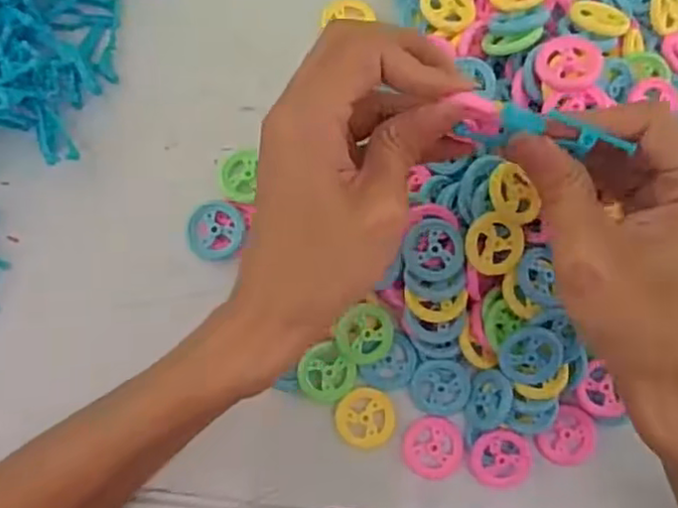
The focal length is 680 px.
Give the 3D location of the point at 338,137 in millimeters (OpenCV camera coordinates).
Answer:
(0, -42, 242)

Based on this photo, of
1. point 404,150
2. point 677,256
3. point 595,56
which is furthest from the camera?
point 595,56

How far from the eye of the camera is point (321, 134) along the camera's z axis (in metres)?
0.242

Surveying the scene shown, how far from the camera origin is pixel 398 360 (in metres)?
0.341

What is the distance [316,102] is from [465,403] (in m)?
0.175

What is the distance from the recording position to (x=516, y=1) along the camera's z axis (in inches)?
13.57

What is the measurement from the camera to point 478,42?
1.127 feet

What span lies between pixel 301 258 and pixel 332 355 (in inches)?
4.07

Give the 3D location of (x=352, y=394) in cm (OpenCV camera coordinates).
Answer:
(0.7, 7.1, 34.1)

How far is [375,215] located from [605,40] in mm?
174

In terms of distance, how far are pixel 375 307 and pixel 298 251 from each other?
10.3 centimetres

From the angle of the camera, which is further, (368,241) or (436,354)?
(436,354)

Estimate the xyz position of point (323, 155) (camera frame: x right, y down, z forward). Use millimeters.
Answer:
(-6, -35, 243)

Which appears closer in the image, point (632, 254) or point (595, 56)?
point (632, 254)

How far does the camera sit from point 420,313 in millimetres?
324

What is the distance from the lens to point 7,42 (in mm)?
330

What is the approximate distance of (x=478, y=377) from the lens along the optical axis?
0.337 metres

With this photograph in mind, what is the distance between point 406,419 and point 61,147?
220mm

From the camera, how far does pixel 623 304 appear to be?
0.246 metres

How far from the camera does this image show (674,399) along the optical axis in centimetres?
25.1

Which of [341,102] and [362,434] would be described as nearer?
[341,102]

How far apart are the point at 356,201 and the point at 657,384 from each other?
13.2cm

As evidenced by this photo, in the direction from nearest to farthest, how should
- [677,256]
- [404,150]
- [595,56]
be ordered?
[677,256] → [404,150] → [595,56]
